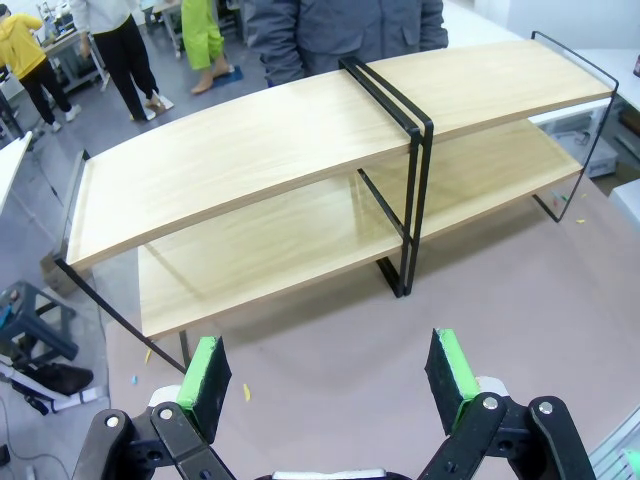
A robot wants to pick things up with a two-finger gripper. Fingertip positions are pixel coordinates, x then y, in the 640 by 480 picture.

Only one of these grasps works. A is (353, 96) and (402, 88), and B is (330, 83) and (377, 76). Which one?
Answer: A

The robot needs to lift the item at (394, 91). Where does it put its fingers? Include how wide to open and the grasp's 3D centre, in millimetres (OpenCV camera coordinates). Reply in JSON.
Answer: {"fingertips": [[361, 114], [411, 91]], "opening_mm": 81, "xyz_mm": [80, -170, 405]}

